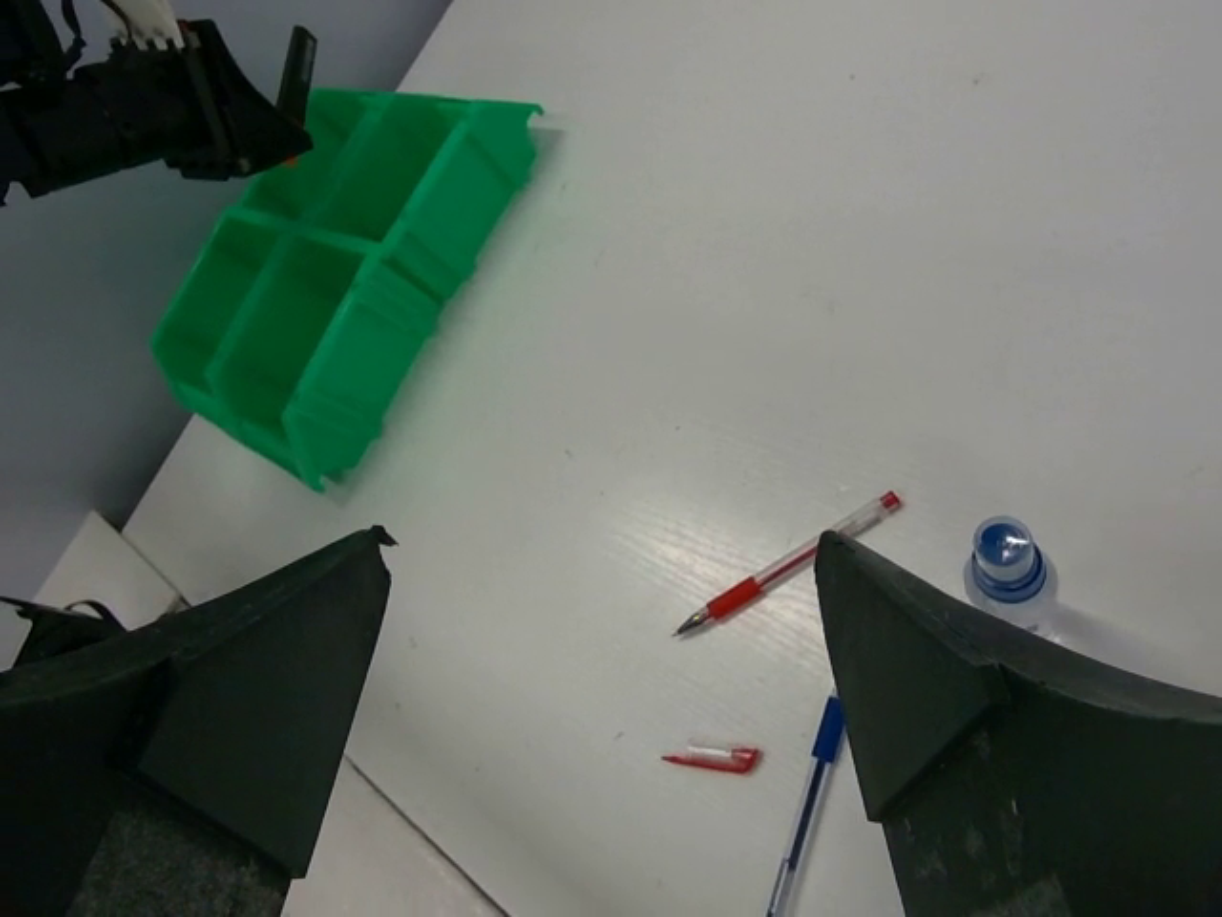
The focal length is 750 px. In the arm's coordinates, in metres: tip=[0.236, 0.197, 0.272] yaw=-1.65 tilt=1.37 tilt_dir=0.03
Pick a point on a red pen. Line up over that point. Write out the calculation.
Red pen: at (787, 562)
Spot straight below the gripper: (870, 712)
Offset right in the picture ≈ -0.031 m
Offset up in the picture ≈ 0.075 m
Picture right, in the arm's axes = (cos(yaw), sin(yaw)) = (cos(-1.65), sin(-1.65)) = (-0.079, -0.997)
Picture up, in the arm's axes = (-sin(yaw), cos(yaw)) = (0.997, -0.079)
Move = offset right · picture right + offset up · picture up = -0.031 · (-0.079, -0.997) + 0.075 · (0.997, -0.079) = (0.077, 0.025) m
New position = tip + move = (0.236, 0.197) + (0.077, 0.025) = (0.313, 0.222) m
Distance to move = √(0.077² + 0.025²) = 0.081 m
Lined up to begin with (within 0.02 m)? 0.081 ≥ 0.02, so no
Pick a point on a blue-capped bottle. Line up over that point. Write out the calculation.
Blue-capped bottle: at (1007, 558)
Spot straight below the gripper: (870, 712)
Offset right in the picture ≈ 0.072 m
Offset up in the picture ≈ 0.025 m
Picture right, in the arm's axes = (cos(yaw), sin(yaw)) = (cos(-1.65), sin(-1.65)) = (-0.079, -0.997)
Picture up, in the arm's axes = (-sin(yaw), cos(yaw)) = (0.997, -0.079)
Move = offset right · picture right + offset up · picture up = 0.072 · (-0.079, -0.997) + 0.025 · (0.997, -0.079) = (0.019, -0.074) m
New position = tip + move = (0.236, 0.197) + (0.019, -0.074) = (0.255, 0.123) m
Distance to move = √(0.019² + (-0.074)²) = 0.076 m
Lined up to begin with (within 0.02 m)? 0.076 ≥ 0.02, so no
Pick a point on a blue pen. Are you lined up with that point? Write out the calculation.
Blue pen: at (802, 831)
Spot straight below the gripper: (870, 712)
Offset right in the picture ≈ -0.037 m
Offset up in the picture ≈ -0.051 m
Picture right, in the arm's axes = (cos(yaw), sin(yaw)) = (cos(-1.65), sin(-1.65)) = (-0.079, -0.997)
Picture up, in the arm's axes = (-sin(yaw), cos(yaw)) = (0.997, -0.079)
Move = offset right · picture right + offset up · picture up = -0.037 · (-0.079, -0.997) + (-0.051) · (0.997, -0.079) = (-0.048, 0.041) m
New position = tip + move = (0.236, 0.197) + (-0.048, 0.041) = (0.188, 0.238) m
Distance to move = √((-0.048)² + 0.041²) = 0.063 m
Lined up (within 0.02 m)? 0.063 ≥ 0.02, so no
